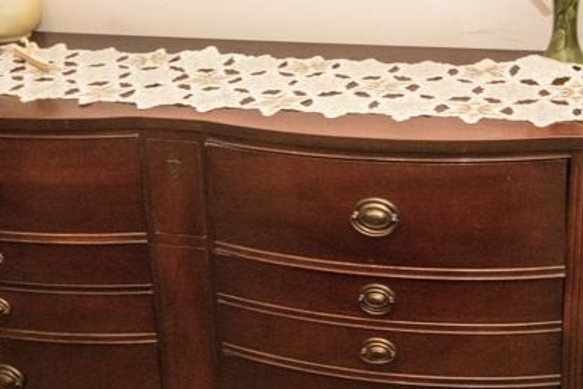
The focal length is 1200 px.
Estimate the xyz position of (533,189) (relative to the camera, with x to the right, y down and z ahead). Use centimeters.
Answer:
(41, -1, 207)

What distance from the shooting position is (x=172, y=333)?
239 centimetres

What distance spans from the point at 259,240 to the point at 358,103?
12.3 inches

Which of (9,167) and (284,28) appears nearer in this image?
(9,167)

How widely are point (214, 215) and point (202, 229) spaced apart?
0.13ft

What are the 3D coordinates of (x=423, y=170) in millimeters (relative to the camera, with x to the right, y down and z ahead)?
(226, -42, 2080)

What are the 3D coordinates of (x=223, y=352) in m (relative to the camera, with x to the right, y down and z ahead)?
(-0.14, 0.31, 2.37)

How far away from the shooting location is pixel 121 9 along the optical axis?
9.37 ft

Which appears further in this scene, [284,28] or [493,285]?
[284,28]

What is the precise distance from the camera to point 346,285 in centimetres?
220

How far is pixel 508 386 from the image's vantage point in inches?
87.2

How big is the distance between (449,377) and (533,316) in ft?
0.64

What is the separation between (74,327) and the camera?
2410 millimetres

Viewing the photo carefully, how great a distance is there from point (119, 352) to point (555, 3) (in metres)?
1.11

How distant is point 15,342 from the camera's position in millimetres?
2460

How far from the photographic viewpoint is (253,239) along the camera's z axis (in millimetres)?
2233

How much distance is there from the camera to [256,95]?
2.30 meters

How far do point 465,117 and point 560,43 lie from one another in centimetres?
40

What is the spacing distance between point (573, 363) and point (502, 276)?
8.5 inches

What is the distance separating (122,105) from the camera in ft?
7.47

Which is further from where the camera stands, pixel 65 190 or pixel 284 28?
pixel 284 28
